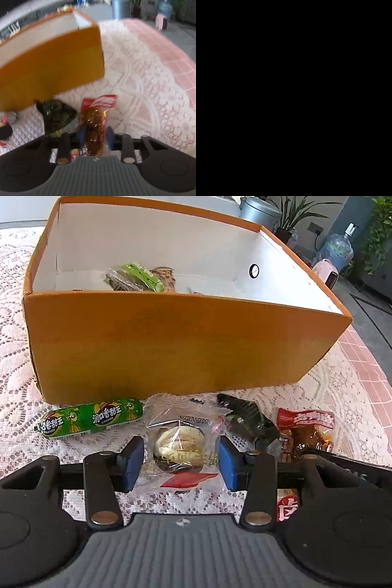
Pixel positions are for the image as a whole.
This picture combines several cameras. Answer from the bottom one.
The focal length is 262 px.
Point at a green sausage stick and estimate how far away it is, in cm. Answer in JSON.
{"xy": [90, 419], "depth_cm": 18.4}
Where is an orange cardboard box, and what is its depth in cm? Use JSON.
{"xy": [181, 345], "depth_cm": 18.2}
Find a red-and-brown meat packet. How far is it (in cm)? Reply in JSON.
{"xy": [309, 426], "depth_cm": 22.8}
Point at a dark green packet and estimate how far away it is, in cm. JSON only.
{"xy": [246, 417], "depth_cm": 22.7}
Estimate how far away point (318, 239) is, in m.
1.906
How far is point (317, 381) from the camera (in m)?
0.323
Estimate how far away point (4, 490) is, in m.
0.062
